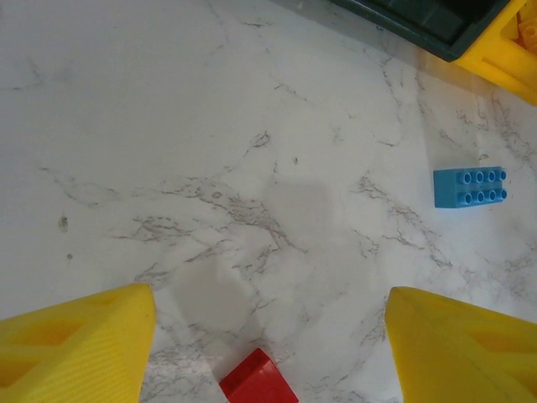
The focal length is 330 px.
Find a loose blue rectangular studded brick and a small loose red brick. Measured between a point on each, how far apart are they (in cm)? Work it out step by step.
Loose blue rectangular studded brick: at (470, 186), depth ≈ 26.2 cm
Small loose red brick: at (258, 382), depth ≈ 18.5 cm
Gap in the image plane ≈ 20.4 cm
Depth gap = 26.2 - 18.5 = 7.7 cm
Straight-line distance = sqrt(gap in the image plane^2 + depth gap^2) = sqrt(20.4^2 + 7.7^2) = 21.8 cm
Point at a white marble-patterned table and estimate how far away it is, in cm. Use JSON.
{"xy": [126, 126], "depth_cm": 17.0}
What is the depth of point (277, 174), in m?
0.209
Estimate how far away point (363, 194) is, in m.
0.240
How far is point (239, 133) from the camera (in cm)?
19.8
